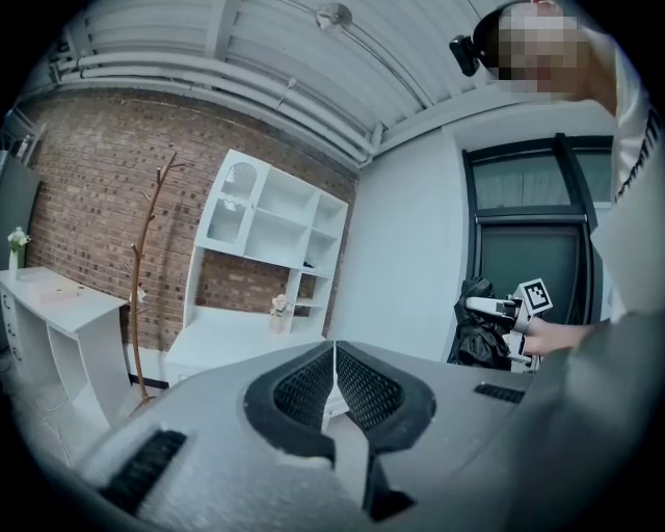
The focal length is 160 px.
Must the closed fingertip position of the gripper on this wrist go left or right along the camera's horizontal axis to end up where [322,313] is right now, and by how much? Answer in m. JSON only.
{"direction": "left", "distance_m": 0.081}

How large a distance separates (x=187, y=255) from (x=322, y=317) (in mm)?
1164

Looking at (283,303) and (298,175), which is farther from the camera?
(298,175)

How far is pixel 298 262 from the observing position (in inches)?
44.71

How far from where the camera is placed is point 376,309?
125.9 cm

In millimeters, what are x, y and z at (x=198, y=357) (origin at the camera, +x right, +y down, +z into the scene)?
(-607, 428, 530)

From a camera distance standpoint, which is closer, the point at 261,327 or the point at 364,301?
the point at 261,327

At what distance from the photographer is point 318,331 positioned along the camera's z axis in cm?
125.7

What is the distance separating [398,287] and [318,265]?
0.655 metres

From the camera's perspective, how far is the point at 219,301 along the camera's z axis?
1071 millimetres

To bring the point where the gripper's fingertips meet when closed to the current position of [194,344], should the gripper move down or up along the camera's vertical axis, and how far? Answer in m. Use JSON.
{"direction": "down", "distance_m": 0.358}

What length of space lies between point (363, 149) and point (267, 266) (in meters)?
1.542

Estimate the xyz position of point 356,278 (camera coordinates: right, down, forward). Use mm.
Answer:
(248, 139, 1517)

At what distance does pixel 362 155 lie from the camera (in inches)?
56.33

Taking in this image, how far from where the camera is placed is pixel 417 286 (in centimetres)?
103.0

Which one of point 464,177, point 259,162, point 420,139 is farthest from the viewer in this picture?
point 420,139

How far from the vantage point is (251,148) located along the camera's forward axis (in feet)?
3.695

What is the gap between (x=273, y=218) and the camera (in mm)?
1074

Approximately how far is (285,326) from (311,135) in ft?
5.694

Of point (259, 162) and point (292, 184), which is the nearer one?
point (259, 162)

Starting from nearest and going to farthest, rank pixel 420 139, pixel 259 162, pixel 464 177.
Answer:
pixel 259 162, pixel 464 177, pixel 420 139

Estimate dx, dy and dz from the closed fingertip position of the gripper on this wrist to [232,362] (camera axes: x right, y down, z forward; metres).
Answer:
(-0.476, 0.408, 0.491)

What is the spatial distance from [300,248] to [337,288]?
0.725 metres

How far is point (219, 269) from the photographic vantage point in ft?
3.503

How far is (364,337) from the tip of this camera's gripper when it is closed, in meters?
1.343

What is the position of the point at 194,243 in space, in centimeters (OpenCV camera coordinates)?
(-77.7, -12.0, 72.6)

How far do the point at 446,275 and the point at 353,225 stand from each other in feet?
3.632
